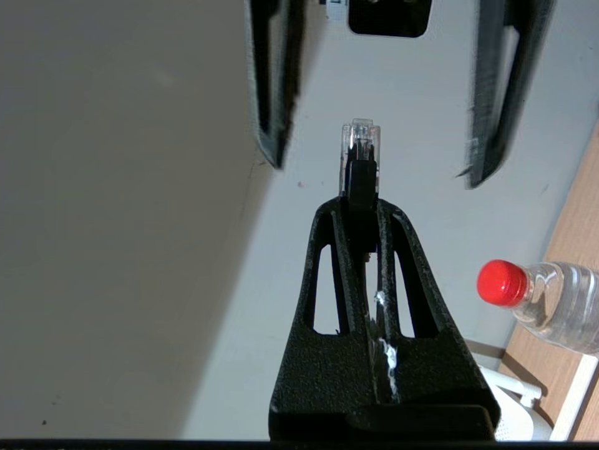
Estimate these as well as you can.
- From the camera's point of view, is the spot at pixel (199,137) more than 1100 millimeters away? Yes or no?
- No
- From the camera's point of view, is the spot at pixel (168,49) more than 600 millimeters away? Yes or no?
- No
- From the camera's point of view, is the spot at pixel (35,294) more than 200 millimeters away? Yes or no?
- Yes
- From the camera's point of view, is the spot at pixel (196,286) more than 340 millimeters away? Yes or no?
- Yes
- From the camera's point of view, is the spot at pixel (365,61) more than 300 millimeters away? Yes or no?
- Yes
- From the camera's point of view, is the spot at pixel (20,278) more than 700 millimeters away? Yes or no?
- No
